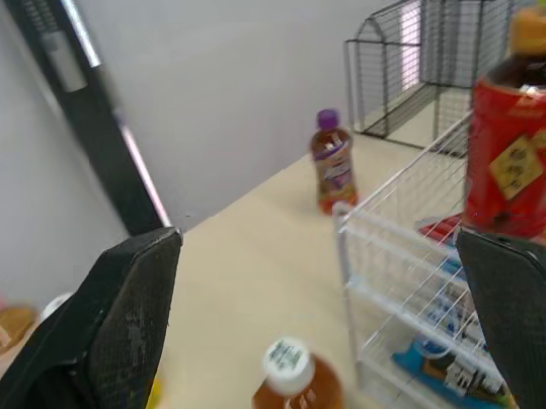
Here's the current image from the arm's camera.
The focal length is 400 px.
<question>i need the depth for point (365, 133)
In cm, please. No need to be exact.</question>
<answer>77 centimetres</answer>
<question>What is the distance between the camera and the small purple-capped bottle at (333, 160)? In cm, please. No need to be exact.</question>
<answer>54 centimetres</answer>
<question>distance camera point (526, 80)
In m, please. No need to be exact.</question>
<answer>0.22 metres</answer>
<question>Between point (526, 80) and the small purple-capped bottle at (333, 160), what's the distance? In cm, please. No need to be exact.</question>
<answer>32 centimetres</answer>
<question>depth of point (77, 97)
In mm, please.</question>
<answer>615 millimetres</answer>
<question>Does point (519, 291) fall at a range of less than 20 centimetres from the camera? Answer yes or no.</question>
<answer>Yes</answer>
